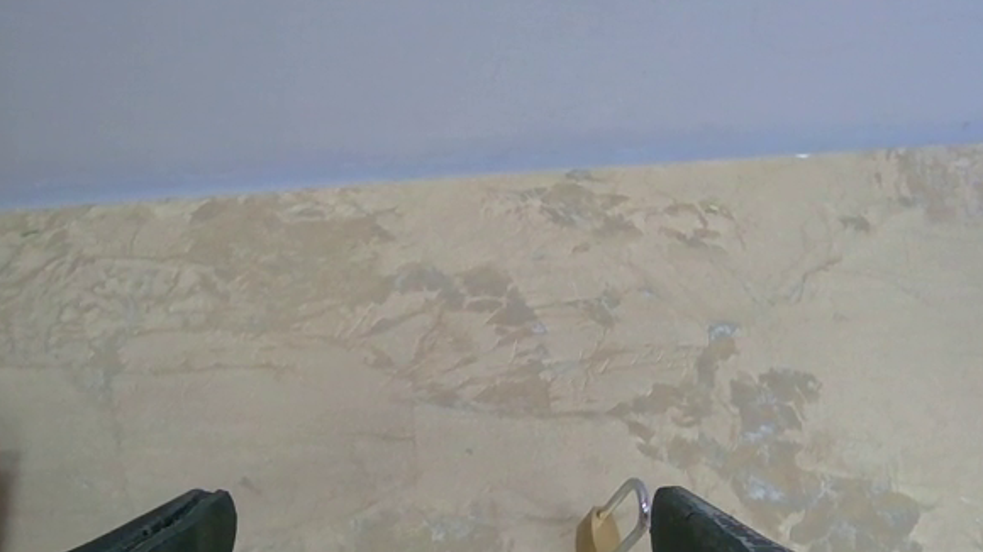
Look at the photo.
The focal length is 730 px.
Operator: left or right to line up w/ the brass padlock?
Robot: Right, no doubt.
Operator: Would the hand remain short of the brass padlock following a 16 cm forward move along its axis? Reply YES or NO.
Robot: NO
